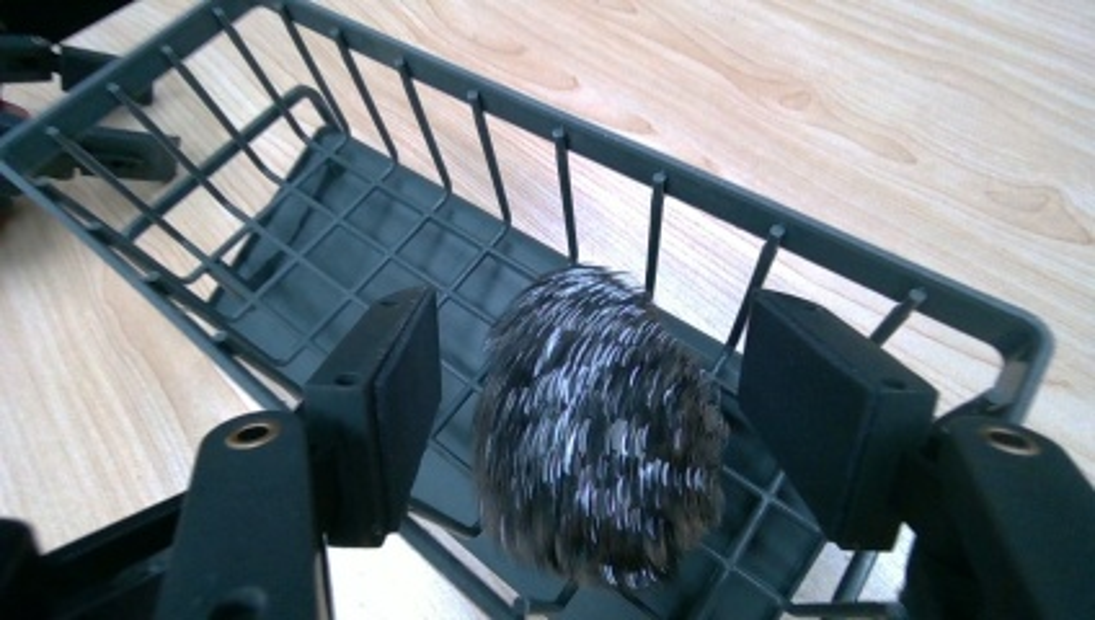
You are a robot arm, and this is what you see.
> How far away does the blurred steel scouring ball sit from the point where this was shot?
100 millimeters
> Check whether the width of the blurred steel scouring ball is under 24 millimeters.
no
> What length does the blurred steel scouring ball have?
64 millimeters
